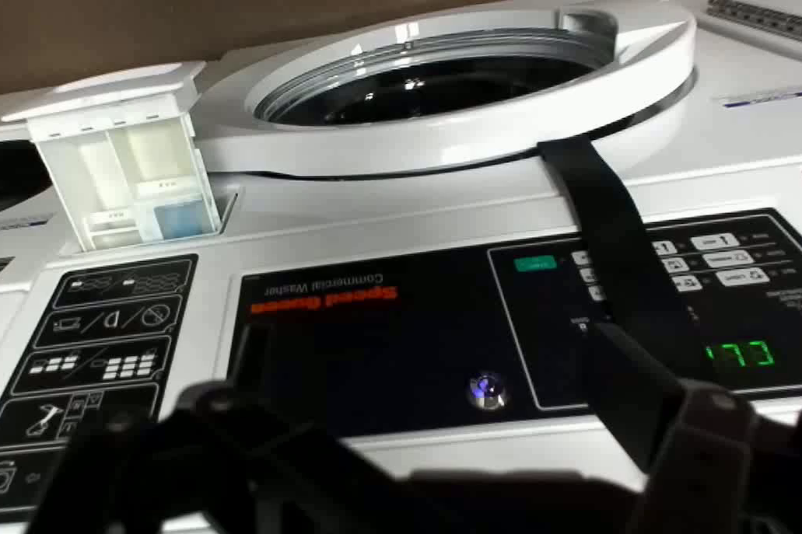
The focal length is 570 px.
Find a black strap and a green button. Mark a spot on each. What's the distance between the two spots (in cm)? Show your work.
Black strap: at (603, 193), depth ~ 37.7 cm
Green button: at (535, 263), depth ~ 34.7 cm
Offset in the image plane ~ 7.3 cm
Depth offset = 37.7 - 34.7 = 3.0 cm
Straight-line distance = sqrt(offset in the image plane**2 + depth offset**2) = sqrt(7.3**2 + 3.0**2) = 7.9 cm
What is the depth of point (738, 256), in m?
0.322
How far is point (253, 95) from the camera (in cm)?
67.0
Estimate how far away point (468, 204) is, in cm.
40.9
